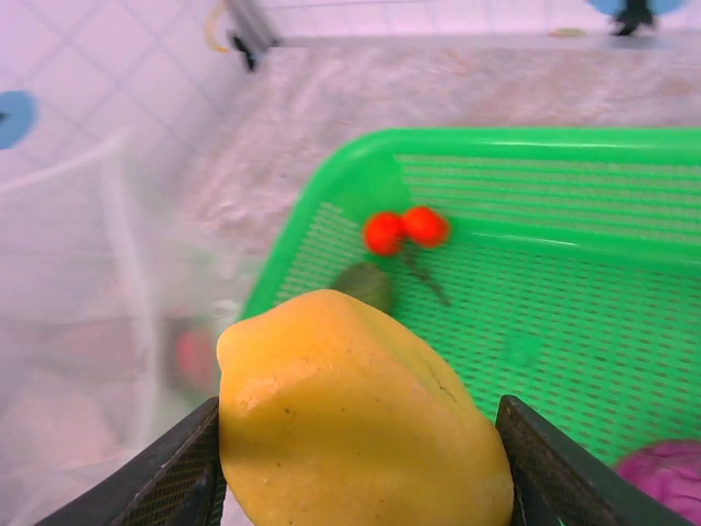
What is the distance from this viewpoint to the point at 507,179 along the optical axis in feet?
1.07

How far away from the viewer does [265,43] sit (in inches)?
29.83

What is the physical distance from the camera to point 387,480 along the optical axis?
0.07m

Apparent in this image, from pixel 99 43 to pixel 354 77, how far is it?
1.164 feet

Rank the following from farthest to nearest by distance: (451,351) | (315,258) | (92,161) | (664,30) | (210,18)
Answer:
(210,18), (92,161), (664,30), (315,258), (451,351)

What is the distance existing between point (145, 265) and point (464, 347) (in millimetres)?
457

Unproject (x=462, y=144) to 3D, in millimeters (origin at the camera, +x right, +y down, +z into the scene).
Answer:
(81, -89, 320)

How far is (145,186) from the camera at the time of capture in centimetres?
69.0

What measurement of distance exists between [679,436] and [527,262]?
0.499 feet

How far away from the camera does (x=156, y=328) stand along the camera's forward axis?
1.704ft

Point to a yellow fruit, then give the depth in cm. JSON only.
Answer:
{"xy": [362, 416], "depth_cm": 7.4}

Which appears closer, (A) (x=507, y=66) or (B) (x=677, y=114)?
(B) (x=677, y=114)

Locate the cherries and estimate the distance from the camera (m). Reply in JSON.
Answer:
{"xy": [405, 230], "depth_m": 0.385}

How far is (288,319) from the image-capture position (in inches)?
3.36

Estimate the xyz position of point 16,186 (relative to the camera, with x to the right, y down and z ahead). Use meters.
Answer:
(-0.446, -0.101, 0.559)

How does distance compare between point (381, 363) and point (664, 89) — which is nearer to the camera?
point (381, 363)

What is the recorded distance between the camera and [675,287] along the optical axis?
29.7 centimetres

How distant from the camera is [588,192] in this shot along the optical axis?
0.30 meters

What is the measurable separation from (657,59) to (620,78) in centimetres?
3.4
